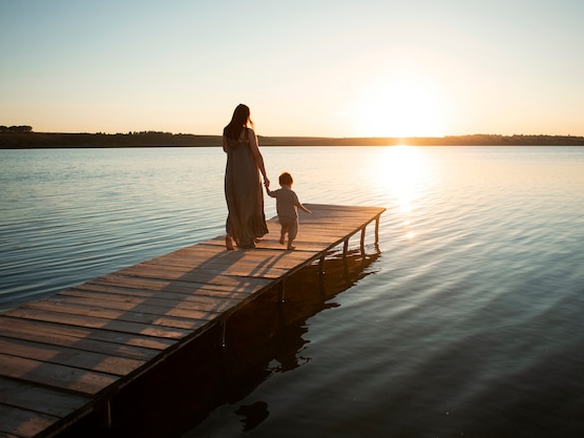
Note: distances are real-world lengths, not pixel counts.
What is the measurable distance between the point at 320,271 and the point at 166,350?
6.22 metres

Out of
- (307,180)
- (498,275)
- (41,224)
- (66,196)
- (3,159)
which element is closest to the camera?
(498,275)

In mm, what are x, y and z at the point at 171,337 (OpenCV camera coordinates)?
(-1299, 1281, 4995)

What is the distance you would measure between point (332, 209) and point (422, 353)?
8349 mm

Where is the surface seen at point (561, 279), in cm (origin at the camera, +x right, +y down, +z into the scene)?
(589, 133, 1032)

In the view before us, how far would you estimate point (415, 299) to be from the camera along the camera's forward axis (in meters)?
9.13

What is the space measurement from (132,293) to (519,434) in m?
5.03

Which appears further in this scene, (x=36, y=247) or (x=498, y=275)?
(x=36, y=247)

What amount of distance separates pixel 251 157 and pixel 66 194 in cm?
2063

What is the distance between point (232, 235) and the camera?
364 inches

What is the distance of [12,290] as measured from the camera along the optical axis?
9.19 meters

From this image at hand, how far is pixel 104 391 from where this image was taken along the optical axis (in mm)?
3910

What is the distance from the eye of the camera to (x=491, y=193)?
27.9 meters

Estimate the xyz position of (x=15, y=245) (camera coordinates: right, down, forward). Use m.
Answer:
(-7.96, 0.75, 13.20)

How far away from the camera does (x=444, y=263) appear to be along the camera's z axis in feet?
38.7

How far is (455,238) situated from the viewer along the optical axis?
584 inches

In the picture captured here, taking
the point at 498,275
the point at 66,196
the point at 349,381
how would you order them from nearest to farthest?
the point at 349,381 → the point at 498,275 → the point at 66,196

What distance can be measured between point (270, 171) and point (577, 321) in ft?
151

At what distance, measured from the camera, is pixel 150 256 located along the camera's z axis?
476 inches

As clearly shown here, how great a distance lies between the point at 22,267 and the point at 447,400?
9.83m

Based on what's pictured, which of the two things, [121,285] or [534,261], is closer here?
[121,285]

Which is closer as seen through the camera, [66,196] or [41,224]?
[41,224]

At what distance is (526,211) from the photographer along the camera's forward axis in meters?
20.5
